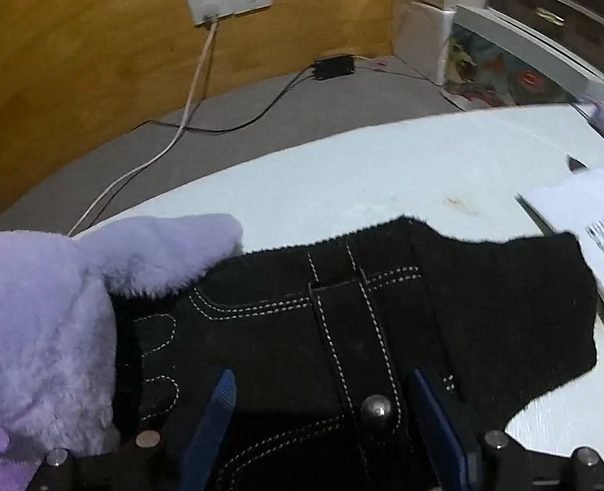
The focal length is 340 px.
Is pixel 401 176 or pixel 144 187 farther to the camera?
pixel 144 187

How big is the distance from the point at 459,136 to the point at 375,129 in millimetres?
64

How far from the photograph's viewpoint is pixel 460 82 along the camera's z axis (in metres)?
0.56

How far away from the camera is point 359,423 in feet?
0.32

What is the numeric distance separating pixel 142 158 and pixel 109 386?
24.88 inches

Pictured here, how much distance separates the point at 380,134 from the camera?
230 millimetres

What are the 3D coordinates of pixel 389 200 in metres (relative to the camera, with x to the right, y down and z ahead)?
(0.051, -0.027, 0.191)

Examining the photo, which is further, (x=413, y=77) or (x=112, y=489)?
(x=413, y=77)

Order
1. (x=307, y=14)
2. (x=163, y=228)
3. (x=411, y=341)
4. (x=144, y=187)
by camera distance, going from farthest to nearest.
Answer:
(x=307, y=14) > (x=144, y=187) > (x=163, y=228) > (x=411, y=341)

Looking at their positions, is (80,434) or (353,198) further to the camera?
(353,198)

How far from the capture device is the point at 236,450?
9.3 centimetres

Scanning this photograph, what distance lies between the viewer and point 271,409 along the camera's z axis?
103mm

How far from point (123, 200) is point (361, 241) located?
545mm

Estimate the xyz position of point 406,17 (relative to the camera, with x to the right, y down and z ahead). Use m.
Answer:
(0.225, -0.537, 0.613)

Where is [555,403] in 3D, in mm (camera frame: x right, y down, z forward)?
(120, 70, 110)

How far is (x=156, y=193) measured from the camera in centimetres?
53.6

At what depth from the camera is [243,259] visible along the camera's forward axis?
0.14m

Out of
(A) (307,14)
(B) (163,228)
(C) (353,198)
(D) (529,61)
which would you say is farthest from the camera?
(A) (307,14)

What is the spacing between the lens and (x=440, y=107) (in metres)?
0.58

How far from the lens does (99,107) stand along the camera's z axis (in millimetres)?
620

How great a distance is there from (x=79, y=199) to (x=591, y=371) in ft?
2.60

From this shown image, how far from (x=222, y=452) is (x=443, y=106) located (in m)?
0.67

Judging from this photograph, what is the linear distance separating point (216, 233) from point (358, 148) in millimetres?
122
